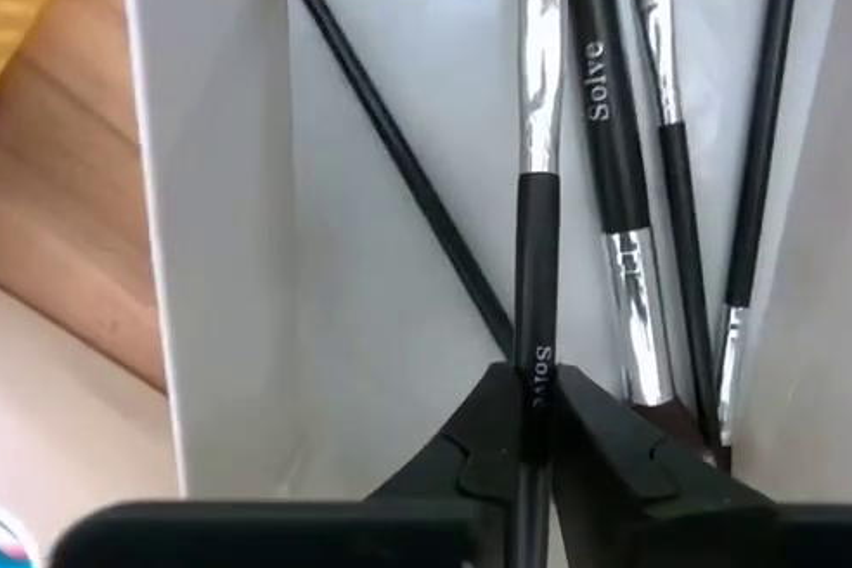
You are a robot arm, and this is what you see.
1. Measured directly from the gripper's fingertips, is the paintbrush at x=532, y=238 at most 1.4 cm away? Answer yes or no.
No
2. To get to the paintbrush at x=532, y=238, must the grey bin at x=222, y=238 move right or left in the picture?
right
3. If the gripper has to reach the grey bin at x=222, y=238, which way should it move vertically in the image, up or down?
up
